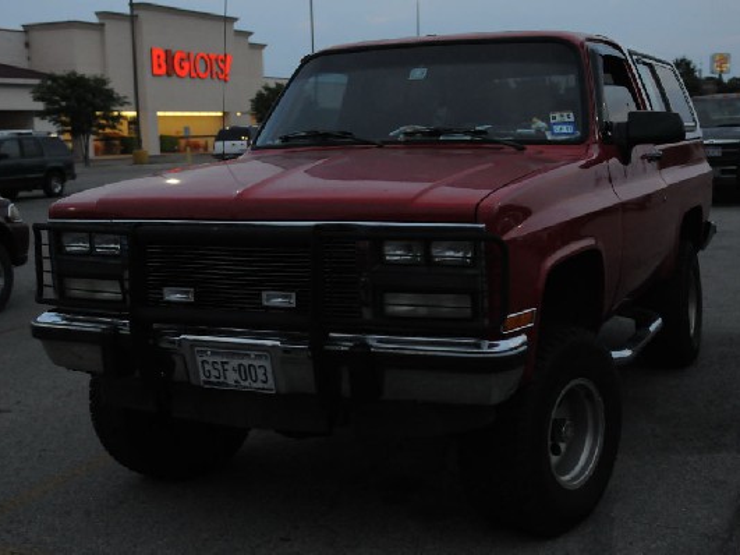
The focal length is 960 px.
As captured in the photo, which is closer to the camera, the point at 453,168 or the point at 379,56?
the point at 453,168

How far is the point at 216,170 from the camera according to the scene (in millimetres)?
4076

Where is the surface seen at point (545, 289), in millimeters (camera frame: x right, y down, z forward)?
(697, 47, 3788)

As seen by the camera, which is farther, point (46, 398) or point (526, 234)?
point (46, 398)

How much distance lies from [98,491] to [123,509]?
0.28 m

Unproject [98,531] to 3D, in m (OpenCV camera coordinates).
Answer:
(-1.09, 1.02, 3.86)

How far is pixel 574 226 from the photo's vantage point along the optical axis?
3706 mm

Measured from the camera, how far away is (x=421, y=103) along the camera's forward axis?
4.61 m

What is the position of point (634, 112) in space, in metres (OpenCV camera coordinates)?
(1.19, -0.74, 4.27)

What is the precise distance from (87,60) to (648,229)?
5023 centimetres

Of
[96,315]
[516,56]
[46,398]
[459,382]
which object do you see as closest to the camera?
[459,382]

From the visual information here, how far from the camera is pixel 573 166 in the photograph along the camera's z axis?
155 inches

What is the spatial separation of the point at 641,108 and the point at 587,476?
2.41m

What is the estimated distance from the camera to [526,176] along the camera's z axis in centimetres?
356

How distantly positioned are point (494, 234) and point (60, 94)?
4190cm

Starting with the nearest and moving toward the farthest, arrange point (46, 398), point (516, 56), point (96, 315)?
point (96, 315) < point (516, 56) < point (46, 398)

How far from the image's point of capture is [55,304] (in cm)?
376

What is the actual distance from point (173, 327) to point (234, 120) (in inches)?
2347

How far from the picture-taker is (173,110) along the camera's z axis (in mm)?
56885

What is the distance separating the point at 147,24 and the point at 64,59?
220 inches

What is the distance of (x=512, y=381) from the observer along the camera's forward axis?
3185 millimetres

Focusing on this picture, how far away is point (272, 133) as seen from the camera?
195 inches
